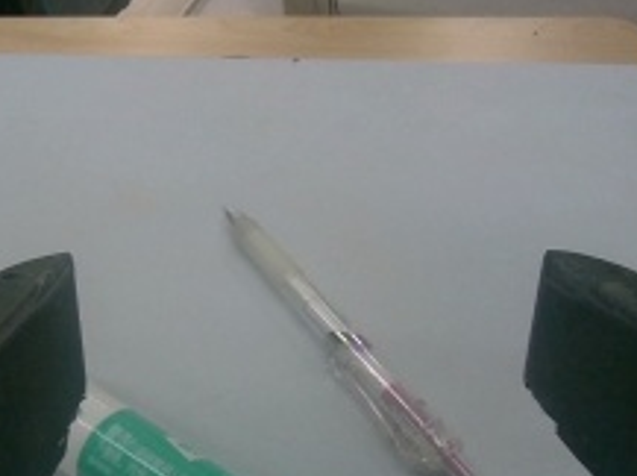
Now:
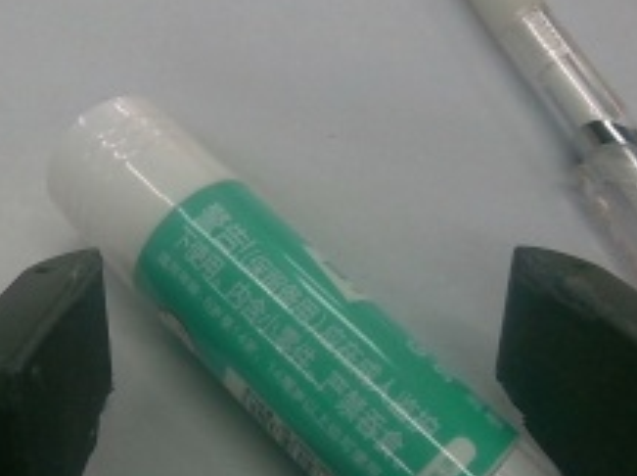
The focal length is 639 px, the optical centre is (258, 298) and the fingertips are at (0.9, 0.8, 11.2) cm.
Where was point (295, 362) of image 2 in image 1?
out of view
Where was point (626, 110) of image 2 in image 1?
[349, 322]
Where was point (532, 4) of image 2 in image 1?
[293, 271]
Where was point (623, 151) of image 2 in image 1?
[348, 346]
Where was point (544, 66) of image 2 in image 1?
[303, 304]
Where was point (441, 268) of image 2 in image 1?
[260, 433]
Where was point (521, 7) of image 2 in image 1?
[287, 273]
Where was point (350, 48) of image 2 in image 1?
[195, 313]
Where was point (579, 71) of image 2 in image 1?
[321, 306]
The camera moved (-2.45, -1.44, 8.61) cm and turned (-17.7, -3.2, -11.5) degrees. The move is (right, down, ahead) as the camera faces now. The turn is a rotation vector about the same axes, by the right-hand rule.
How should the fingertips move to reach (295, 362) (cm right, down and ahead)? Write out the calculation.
In image 1: out of view, so can't triangulate
Depth by eye ≈ 8.8 cm
Right of the camera = (x − centre x) × depth ÷ focal length = (295 − 258) × 8.8 ÷ 639 = 0.5 cm
Down from the camera = (y − centre y) × depth ÷ focal length = (362 − 298) × 8.8 ÷ 639 = 0.9 cm
From the fingertips = (right, down, depth) − fingertips = (0.5, 0.9, 8.8) − (0.9, 0.8, 11.2) = (-0.4, 0.1, -2.4) cm
If I closed now, would that point be between the fingertips? yes
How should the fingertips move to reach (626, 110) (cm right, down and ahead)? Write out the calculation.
In image 1: (349, 322)
Lens distortion: small
Corrected for the turn = (349, 322) rotated by (17.7, 3.2, 11.5) degrees = (403, 143)
Parallax in x = 403 − 626 = -223 px
Pixels from centre = 403 − 258 = 145 px
Depth = (focal length × move right − pixels from centre × move ahead) ÷ parallax = (639 × (-2.45) − 145 × 8.61) ÷ (-223) = (-1565.55 − 1248.45) ÷ (-223) = -2814 ÷ (-223) = 12.6 cm
Right of the camera = (x − centre x) × depth ÷ focal length = (626 − 258) × 12.6 ÷ 639 = 7.3 cm
Down from the camera = (y − centre y) × depth ÷ focal length = (110 − 298) × 12.6 ÷ 639 = -3.7 cm
From the fingertips = (right, down, depth) − fingertips = (7.3, -3.7, 12.6) − (0.9, 0.8, 11.2) = (6.4, -4.5, 1.4) cm
If I closed now, would that point be between the fingertips? no
